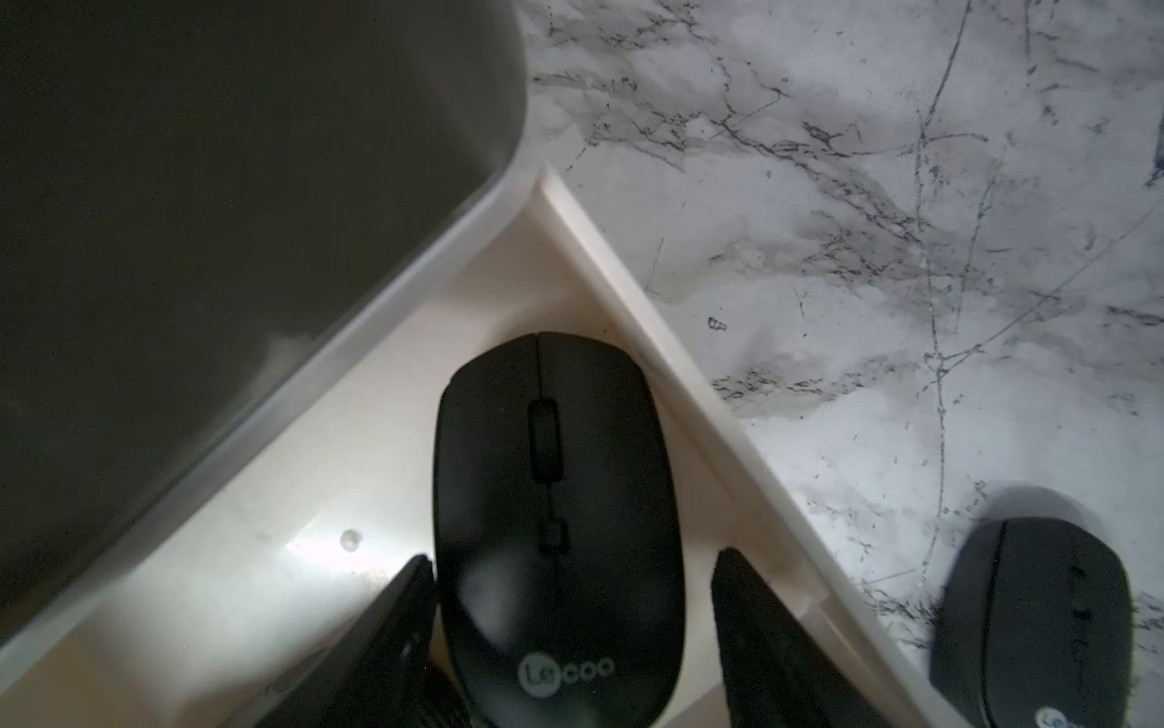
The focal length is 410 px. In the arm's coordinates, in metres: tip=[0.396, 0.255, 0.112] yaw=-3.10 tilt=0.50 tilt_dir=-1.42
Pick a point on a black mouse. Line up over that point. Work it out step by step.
Black mouse: at (559, 554)
Going straight down, the gripper lands at: (570, 585)
Error right in the picture: about -0.002 m
Error up in the picture: about 0.006 m
Picture right, in the arm's axes = (cos(yaw), sin(yaw)) = (cos(-3.10), sin(-3.10)) = (-0.999, -0.042)
Picture up, in the arm's axes = (-sin(yaw), cos(yaw)) = (0.042, -0.999)
Move = error right * picture right + error up * picture up = -0.002 * (-0.999, -0.042) + 0.006 * (0.042, -0.999) = (0.002, -0.006) m
Goal = tip + move = (0.396, 0.255) + (0.002, -0.006) = (0.398, 0.249) m
Length of the move = sqrt(0.002^2 + (-0.006)^2) = 0.006 m
Lined up before moving (within 0.02 m)? 0.006 < 0.02, so yes
